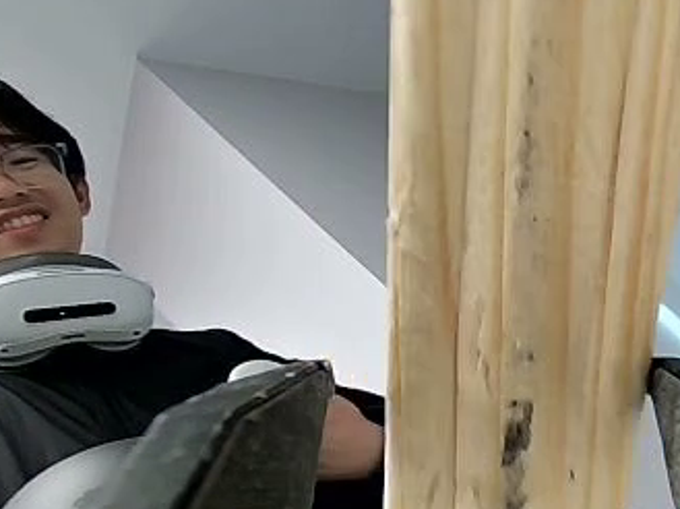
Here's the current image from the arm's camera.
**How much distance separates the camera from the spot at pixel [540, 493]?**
3.4 inches

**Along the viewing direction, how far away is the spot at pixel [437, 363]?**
3.5 inches

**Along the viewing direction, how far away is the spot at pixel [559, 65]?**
3.3 inches

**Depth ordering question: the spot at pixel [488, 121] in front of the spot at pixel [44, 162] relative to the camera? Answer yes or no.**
Yes

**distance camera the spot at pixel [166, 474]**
2.6 inches

